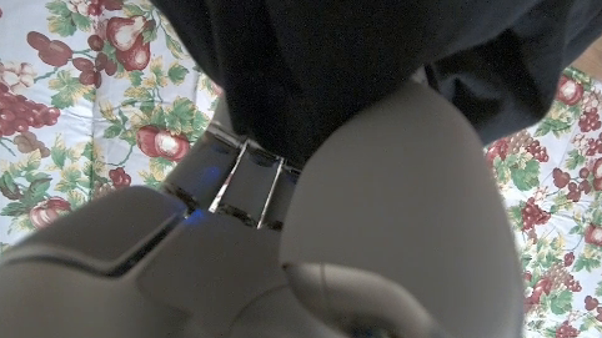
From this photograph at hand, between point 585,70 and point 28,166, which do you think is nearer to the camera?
point 28,166

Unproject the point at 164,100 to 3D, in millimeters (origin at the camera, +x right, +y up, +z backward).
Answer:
(-250, 118, -525)

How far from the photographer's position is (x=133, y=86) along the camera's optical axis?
52.3cm

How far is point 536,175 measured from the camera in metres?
0.66

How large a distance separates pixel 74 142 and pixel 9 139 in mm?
85

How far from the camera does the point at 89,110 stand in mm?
533

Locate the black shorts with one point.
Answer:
[399, 14]

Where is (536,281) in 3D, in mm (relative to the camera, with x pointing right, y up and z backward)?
(652, -286, -735)

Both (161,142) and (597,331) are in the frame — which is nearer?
(161,142)

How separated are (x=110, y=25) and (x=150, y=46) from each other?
70mm

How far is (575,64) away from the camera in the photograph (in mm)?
579

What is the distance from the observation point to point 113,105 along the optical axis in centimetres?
53.1

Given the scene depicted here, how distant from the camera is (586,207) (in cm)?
69.7

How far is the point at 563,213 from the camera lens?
2.277ft

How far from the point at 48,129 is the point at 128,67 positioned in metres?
0.17

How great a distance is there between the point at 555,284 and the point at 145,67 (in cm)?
112.8

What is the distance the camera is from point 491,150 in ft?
2.09

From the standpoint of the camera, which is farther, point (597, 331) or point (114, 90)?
point (597, 331)
